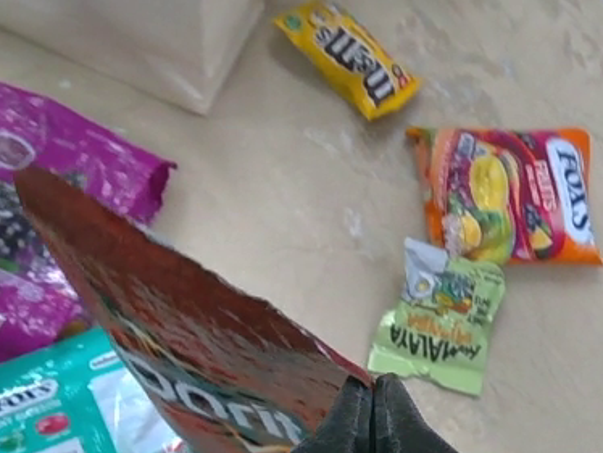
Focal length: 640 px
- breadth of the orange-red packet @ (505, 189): 13cm
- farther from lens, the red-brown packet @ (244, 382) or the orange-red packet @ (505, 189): The orange-red packet
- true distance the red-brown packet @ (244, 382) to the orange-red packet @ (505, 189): 35cm
